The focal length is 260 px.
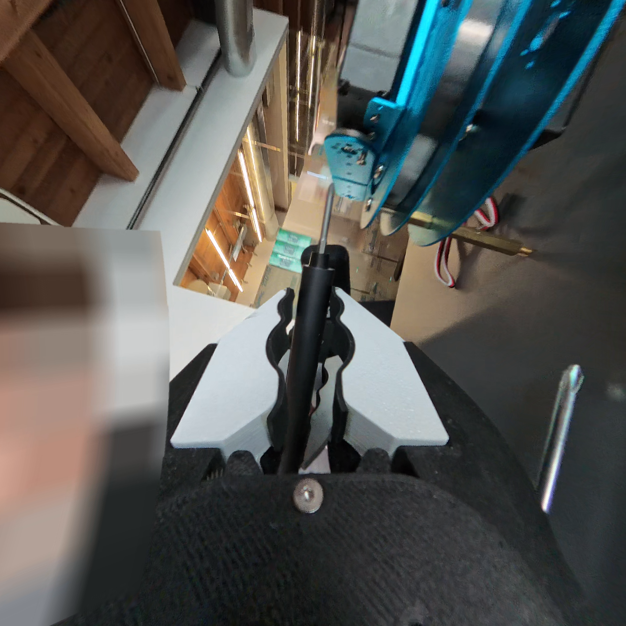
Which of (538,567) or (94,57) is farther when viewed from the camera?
(94,57)

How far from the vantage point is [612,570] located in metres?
0.064

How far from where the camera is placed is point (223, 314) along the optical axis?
222.6 cm

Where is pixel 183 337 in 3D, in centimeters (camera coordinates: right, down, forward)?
(-104.1, 20.1, 211.5)

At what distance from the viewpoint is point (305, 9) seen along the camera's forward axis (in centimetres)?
480.7

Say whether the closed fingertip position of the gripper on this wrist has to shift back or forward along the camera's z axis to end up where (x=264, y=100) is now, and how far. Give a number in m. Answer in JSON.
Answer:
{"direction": "forward", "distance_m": 3.551}

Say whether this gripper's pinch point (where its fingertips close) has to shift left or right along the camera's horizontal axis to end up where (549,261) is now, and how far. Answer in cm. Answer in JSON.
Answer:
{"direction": "right", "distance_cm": 9.9}

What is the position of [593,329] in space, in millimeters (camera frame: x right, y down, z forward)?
(90, 5, 84)

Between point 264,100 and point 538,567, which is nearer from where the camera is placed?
point 538,567

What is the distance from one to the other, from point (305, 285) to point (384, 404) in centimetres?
7.8

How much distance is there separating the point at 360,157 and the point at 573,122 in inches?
3.72

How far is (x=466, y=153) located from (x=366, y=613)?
0.120 m

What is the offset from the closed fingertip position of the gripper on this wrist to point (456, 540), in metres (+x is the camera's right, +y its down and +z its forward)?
(0.026, 0.052, -0.109)

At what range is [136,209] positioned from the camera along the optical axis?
234.6cm

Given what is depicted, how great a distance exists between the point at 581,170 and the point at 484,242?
42 mm

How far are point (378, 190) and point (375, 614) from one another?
0.393ft

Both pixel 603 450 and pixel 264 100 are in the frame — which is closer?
pixel 603 450

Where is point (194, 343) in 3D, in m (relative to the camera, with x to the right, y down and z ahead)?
(-0.946, 0.243, 2.096)

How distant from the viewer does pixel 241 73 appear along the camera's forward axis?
2.877m

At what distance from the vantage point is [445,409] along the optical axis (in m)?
0.071

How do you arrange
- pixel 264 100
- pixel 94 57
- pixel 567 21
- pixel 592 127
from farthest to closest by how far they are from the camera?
pixel 264 100 → pixel 94 57 → pixel 592 127 → pixel 567 21

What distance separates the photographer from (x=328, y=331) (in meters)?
0.228

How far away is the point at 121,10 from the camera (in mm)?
2267

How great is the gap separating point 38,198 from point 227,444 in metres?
3.074

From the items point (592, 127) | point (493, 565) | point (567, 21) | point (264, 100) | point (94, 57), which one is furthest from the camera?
point (264, 100)

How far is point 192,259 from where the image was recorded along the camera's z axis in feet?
14.151

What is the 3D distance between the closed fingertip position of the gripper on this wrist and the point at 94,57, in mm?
3407
